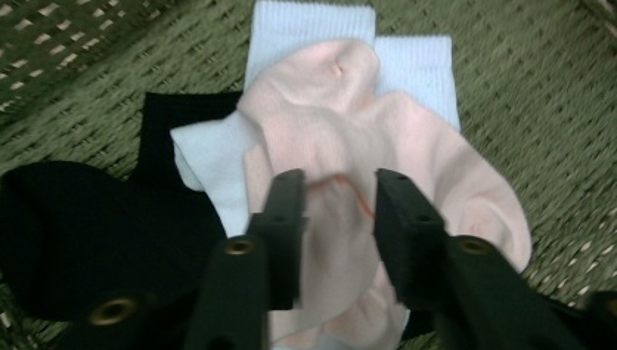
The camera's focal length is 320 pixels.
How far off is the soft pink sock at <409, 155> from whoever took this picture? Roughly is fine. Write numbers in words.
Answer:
one hundred sixty millimetres
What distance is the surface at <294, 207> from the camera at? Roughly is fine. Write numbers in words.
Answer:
eighty-three millimetres
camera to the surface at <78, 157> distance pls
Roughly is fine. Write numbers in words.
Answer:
one hundred seventy-five millimetres
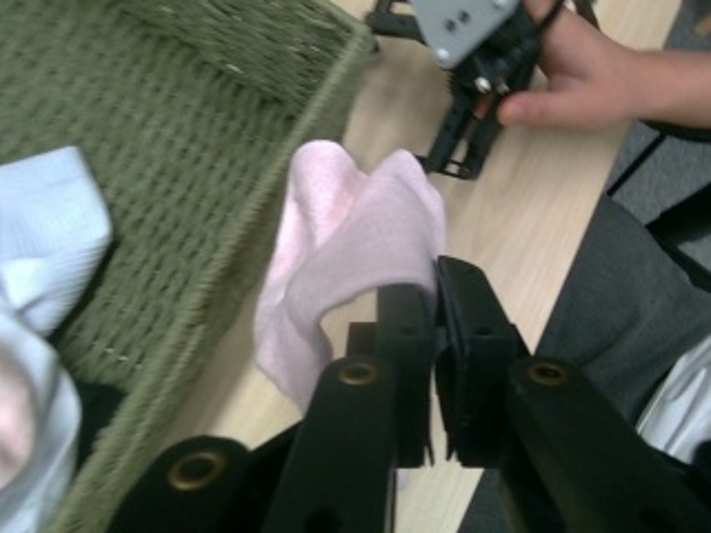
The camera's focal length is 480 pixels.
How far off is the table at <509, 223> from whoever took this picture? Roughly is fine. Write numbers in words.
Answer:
three hundred forty-nine millimetres
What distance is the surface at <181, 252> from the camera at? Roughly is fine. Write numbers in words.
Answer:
two hundred ninety-seven millimetres
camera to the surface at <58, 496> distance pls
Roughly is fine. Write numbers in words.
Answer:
two hundred forty-four millimetres
